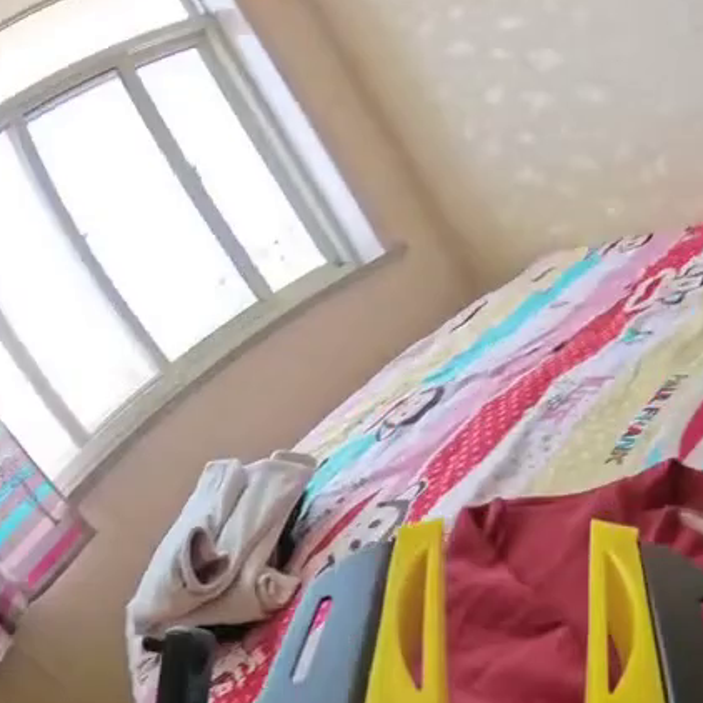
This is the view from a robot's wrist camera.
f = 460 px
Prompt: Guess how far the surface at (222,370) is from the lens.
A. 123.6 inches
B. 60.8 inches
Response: B

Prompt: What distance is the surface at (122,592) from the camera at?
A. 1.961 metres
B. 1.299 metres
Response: B

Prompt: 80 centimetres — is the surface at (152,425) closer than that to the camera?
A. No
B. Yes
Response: A

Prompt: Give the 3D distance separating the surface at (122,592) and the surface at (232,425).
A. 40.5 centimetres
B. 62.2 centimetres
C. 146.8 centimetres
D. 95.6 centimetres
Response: B

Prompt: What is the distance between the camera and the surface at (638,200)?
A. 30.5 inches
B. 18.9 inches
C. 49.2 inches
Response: C

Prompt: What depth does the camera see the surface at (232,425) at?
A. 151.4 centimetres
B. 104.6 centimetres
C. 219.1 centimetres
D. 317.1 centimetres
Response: A

